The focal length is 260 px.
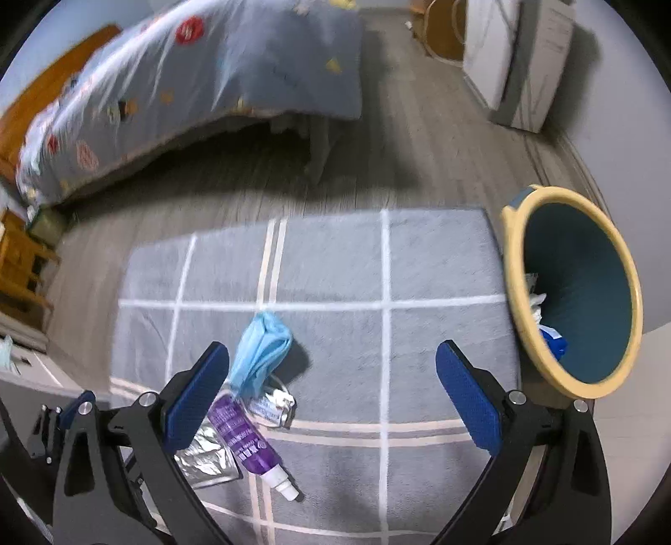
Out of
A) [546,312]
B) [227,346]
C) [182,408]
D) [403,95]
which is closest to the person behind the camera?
[182,408]

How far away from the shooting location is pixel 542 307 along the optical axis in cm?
37.7

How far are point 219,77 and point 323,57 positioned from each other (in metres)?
0.22

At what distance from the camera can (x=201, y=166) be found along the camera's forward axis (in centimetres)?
73.9

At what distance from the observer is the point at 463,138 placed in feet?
2.06

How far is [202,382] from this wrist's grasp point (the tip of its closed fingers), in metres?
0.07

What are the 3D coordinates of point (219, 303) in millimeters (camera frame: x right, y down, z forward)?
(-129, 33, 274)

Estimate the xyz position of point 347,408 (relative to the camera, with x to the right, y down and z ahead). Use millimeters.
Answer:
(13, 123, 213)

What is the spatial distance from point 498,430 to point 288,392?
0.21 m

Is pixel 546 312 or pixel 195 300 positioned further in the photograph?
pixel 546 312

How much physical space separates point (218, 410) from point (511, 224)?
347 millimetres

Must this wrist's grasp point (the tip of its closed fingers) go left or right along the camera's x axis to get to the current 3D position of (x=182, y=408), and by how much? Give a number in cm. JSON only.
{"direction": "left", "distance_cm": 4.9}

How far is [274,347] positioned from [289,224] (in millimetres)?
149

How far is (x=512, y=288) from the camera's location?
0.20m

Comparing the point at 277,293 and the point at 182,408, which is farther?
the point at 277,293

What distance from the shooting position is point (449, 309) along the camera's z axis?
0.23 m

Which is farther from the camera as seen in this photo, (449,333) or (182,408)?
(449,333)

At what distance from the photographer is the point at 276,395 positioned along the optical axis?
0.22 meters

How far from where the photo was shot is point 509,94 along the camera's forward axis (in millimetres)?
521

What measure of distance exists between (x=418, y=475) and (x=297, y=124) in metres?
0.67

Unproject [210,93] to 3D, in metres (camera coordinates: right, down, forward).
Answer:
(-0.269, -0.401, 0.419)

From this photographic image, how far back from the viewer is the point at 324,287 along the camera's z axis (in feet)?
0.86

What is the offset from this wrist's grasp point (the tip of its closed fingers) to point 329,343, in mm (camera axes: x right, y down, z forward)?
(-4, 29, 111)

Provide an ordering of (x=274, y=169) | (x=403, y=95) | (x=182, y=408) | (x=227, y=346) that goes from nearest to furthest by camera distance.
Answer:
(x=182, y=408) < (x=227, y=346) < (x=274, y=169) < (x=403, y=95)

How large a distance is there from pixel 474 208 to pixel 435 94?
31.65 inches

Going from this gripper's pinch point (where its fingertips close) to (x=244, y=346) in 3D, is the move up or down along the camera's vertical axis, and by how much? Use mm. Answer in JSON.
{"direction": "down", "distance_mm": 27}

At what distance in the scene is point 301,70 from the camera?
367 mm
